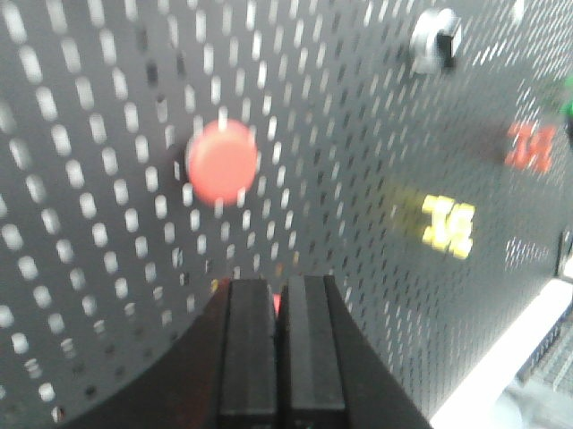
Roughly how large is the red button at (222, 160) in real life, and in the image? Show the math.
True span ≈ 3.6 cm
Endpoints: (222, 130), (222, 201)
Apparent span = 201 − 130 = 71 px
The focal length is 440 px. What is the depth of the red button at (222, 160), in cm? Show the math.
Distance = focal length × true span / apparent span = 440 × 3.6 / 71 = 22.3 cm
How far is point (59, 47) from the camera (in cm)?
18.0
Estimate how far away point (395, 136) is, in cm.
34.9
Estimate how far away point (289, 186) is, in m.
0.28
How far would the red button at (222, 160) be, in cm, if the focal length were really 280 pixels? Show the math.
Distance = focal length × true span / apparent span = 280 × 3.6 / 71 = 14.2 cm
